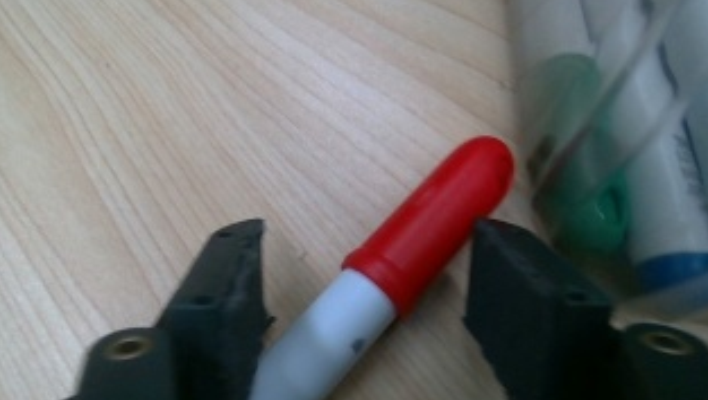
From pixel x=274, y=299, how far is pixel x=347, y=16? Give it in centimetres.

8.9 centimetres

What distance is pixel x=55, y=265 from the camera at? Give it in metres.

It's roughly 0.109 metres from the lens.

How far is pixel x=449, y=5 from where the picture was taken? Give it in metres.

Somewhere near 0.154 metres.

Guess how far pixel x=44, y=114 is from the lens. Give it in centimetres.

It's 12.8 centimetres away.

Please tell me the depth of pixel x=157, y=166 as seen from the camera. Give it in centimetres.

Looks like 12.3 centimetres.

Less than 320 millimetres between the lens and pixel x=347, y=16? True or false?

True

